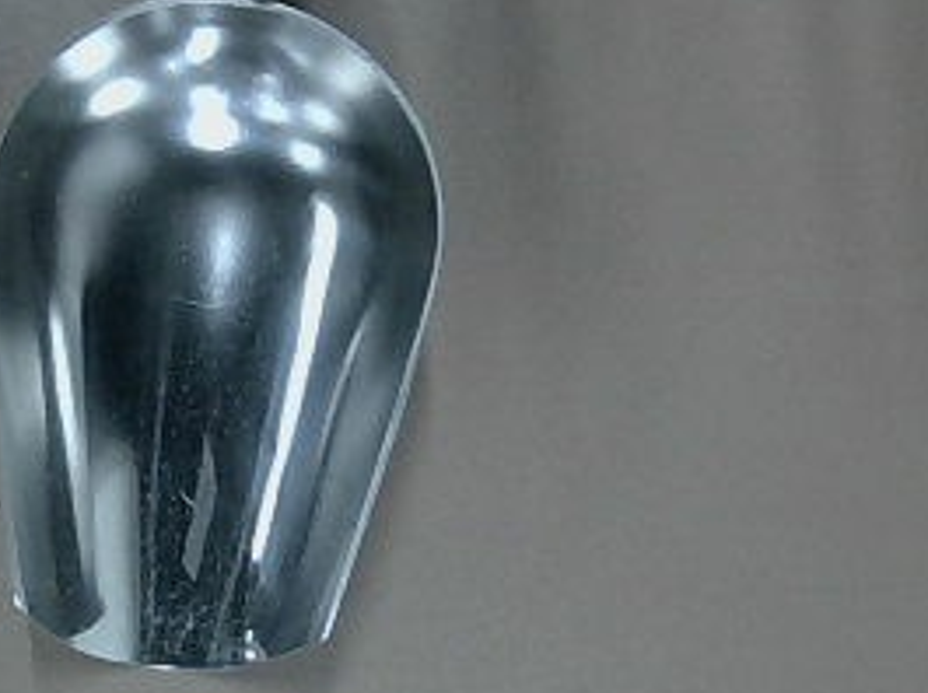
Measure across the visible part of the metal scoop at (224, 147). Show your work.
Actual size ≈ 8.8 cm
Edges: (1, 147), (425, 147)
Apparent size = 425 − 1 = 424 px
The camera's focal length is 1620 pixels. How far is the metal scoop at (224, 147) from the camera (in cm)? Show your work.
Depth = focal length × actual size ÷ apparent size = 1620 × 8.8 ÷ 424 = 33.6 cm
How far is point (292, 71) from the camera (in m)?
0.334
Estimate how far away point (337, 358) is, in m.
0.348
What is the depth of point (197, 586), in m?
0.356
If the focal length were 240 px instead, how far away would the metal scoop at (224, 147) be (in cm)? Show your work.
Depth = focal length × actual size ÷ apparent size = 240 × 8.8 ÷ 424 = 5.0 cm
